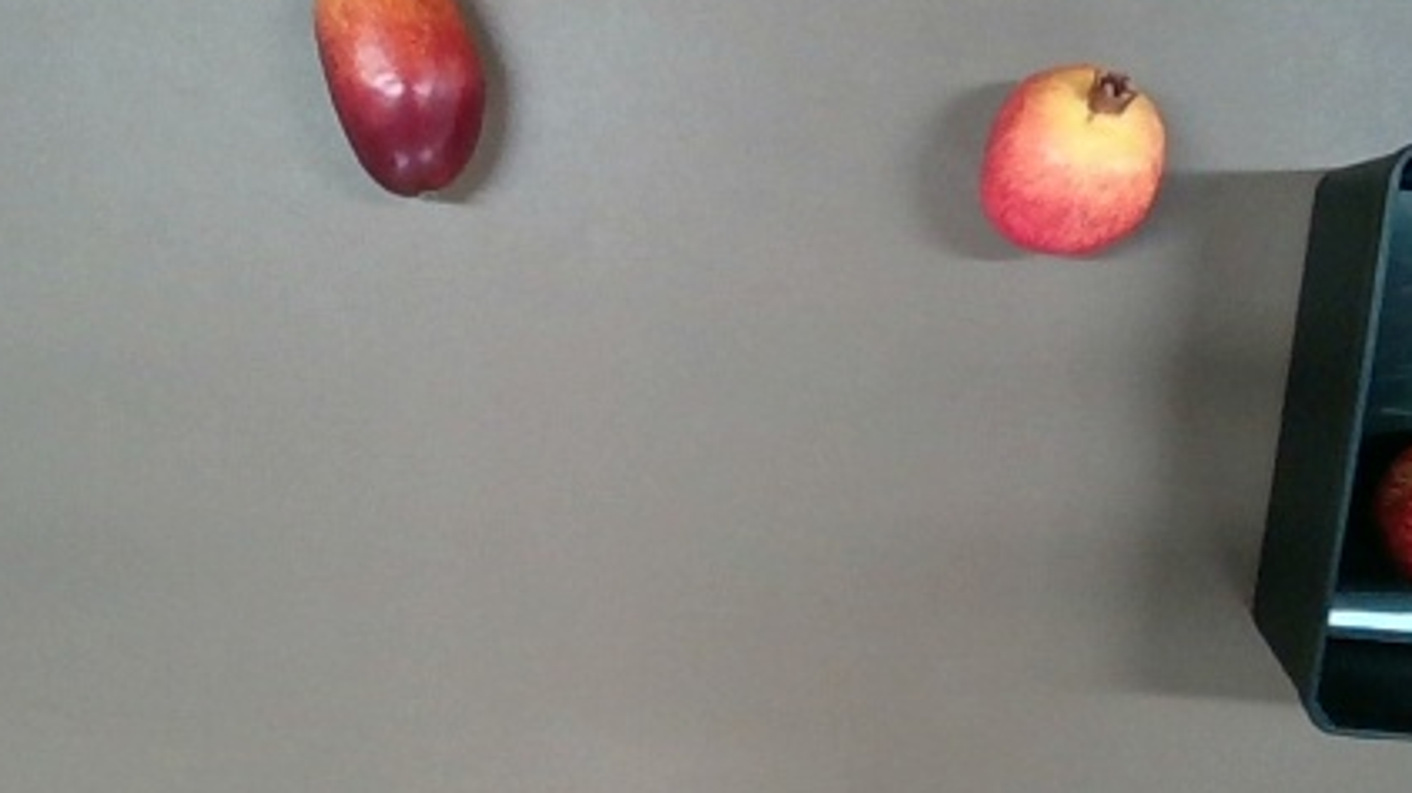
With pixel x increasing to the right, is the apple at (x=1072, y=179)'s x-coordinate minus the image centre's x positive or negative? Positive
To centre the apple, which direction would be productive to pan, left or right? Right
